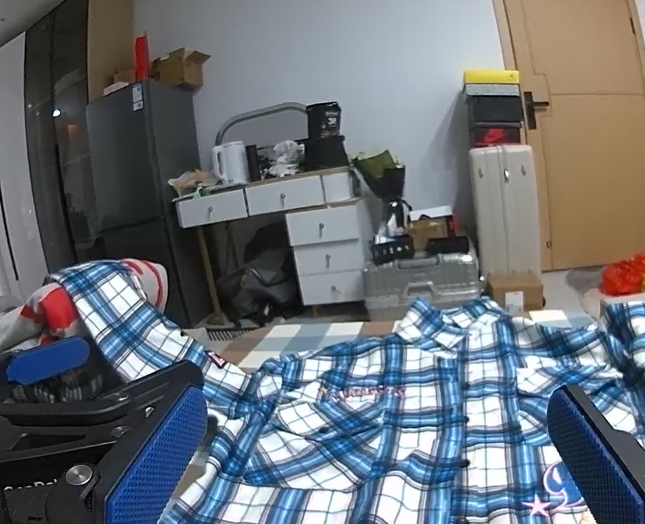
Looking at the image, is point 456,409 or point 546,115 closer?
point 456,409

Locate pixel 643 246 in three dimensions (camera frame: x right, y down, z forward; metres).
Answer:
(1.790, -0.091, 1.750)

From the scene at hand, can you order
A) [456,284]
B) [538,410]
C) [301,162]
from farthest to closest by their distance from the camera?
[301,162] → [456,284] → [538,410]

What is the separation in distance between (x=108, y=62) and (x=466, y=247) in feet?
7.761

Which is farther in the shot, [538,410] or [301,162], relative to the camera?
[301,162]

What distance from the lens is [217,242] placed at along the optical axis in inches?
84.52

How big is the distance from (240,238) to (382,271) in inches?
36.27

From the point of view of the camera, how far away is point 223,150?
1791 millimetres

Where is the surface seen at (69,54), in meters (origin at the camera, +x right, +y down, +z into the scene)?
(-1.670, -1.294, 1.960)

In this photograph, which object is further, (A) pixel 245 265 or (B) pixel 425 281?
(A) pixel 245 265

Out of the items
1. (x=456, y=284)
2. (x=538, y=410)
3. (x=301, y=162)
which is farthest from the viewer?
(x=301, y=162)

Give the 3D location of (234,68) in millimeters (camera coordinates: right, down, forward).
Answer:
(-539, -1105, 2109)

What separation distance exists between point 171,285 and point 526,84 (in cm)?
210.6

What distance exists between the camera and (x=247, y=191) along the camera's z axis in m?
1.808

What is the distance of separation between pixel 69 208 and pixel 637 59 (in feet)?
11.315

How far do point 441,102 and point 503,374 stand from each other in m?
1.764

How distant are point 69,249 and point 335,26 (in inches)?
80.77

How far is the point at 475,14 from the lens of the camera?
1.697m

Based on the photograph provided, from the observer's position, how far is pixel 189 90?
215.8cm

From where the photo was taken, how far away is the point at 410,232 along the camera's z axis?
161.4cm

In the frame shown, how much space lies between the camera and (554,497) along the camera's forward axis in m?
0.249

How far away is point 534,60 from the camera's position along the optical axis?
1.683 m

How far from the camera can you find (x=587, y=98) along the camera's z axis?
64.97 inches
